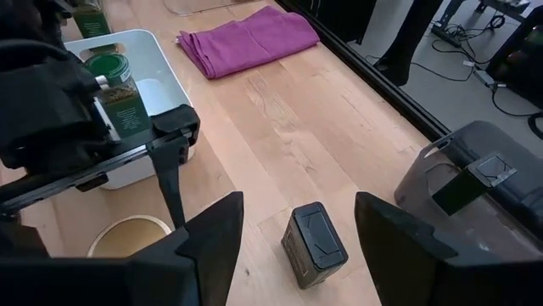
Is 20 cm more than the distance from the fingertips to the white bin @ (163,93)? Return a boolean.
false

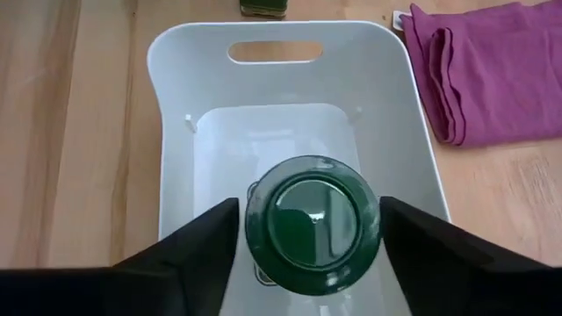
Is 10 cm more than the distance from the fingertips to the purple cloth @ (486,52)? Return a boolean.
false

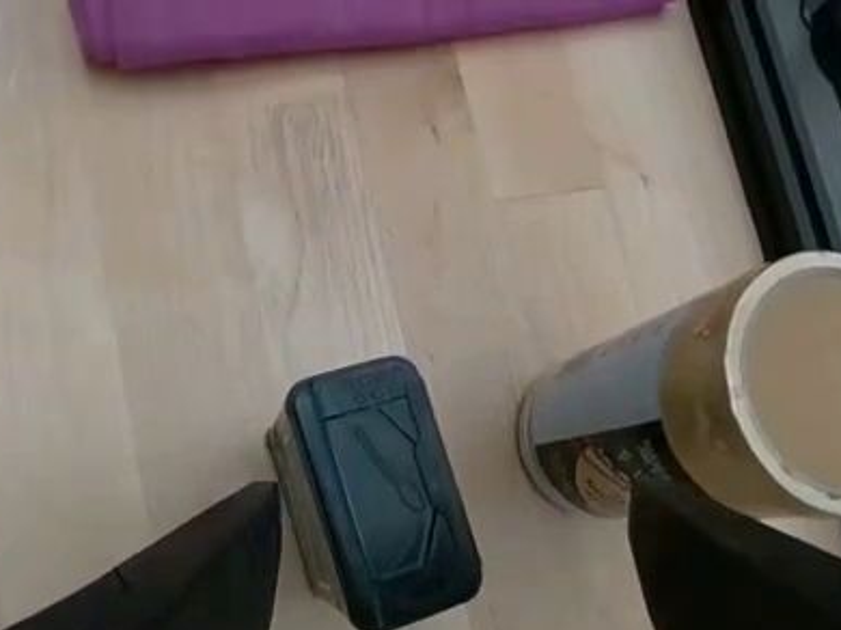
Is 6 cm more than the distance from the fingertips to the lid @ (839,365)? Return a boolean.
false

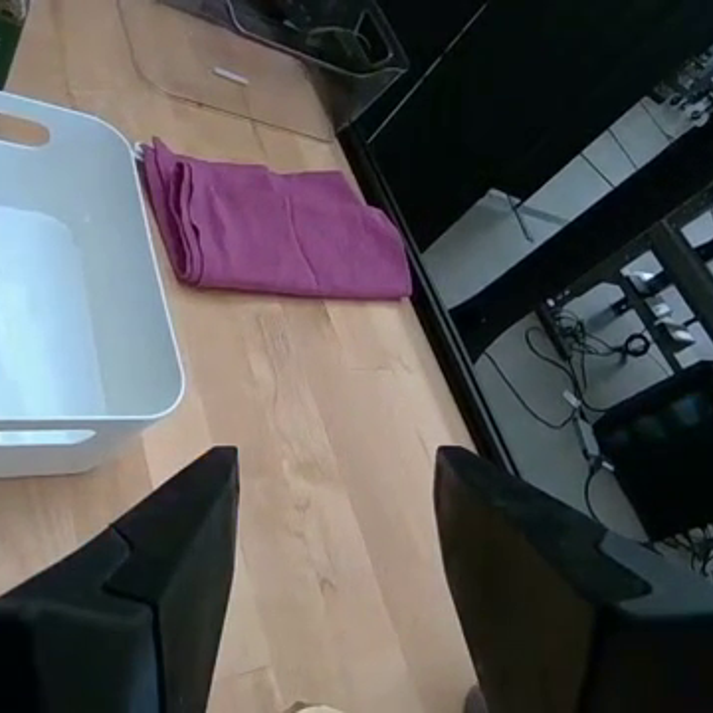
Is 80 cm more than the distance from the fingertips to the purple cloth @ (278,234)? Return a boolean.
true

